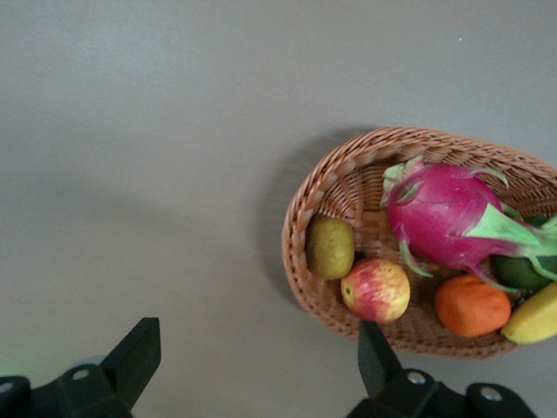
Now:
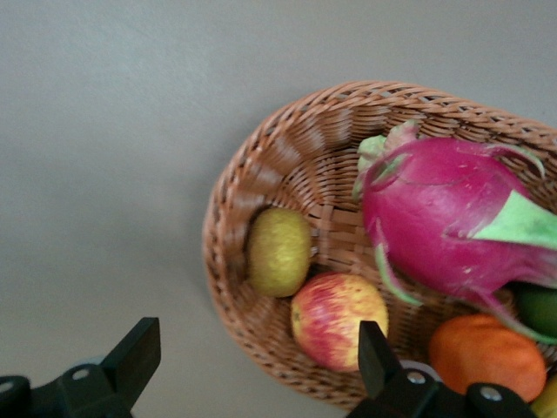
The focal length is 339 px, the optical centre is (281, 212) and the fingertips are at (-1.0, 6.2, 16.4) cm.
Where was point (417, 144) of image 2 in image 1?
[425, 172]
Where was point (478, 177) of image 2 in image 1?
[467, 196]
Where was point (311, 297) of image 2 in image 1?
[359, 278]
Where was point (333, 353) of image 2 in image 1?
[378, 313]
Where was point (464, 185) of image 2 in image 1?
[458, 202]
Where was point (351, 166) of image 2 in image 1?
[373, 179]
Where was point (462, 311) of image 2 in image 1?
[456, 273]
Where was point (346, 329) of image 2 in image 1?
[385, 297]
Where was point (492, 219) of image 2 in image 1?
[476, 223]
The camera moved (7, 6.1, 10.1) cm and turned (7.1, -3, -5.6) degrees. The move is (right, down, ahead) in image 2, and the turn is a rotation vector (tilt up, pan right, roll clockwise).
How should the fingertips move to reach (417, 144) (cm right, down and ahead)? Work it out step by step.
Match in image 1: (425, 172)
Lens distortion: small
Without the rotation = (425, 172) rotated by (-7.1, 3, 5.6) degrees = (447, 229)
Parallax in y = 229 - 144 = 85 px
Pixels from centre = 229 - 212 = 17 px
Depth = (focal length · move down - pixels from centre · move ahead) / parallax = (339 · 6.1 - 17 · 10.1) / 85 = (2067.9 - 171.7) / 85 = 1896.2 / 85 = 22.3 cm
Right of the camera ≈ 9.1 cm
Down from the camera ≈ -4.6 cm
From the fingertips = (right, down, depth) - fingertips = (9.1, -4.6, 22.3) - (-1.0, 6.2, 16.4) = (10.1, -10.8, 5.9) cm
Between the fingers? no
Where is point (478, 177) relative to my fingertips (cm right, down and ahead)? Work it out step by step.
Match in image 1: (467, 196)
Lens distortion: small
Without the rotation = (467, 196) rotated by (-7.1, 3, 5.6) degrees = (490, 258)
Parallax in y = 258 - 177 = 81 px
Pixels from centre = 258 - 212 = 46 px
Depth = (focal length · move down - pixels from centre · move ahead) / parallax = (339 · 6.1 - 46 · 10.1) / 81 = (2067.9 - 464.6) / 81 = 1603.3 / 81 = 19.8 cm
Right of the camera = (x - centre x) · depth / focal length = (478 - 281) · 19.8 / 339 = 11.5 cm
Down from the camera = (y - centre y) · depth / focal length = (177 - 212) · 19.8 / 339 = -2.0 cm
From the fingertips = (right, down, depth) - fingertips = (11.5, -2.0, 19.8) - (-1.0, 6.2, 16.4) = (12.5, -8.2, 3.4) cm
Between the fingers? no
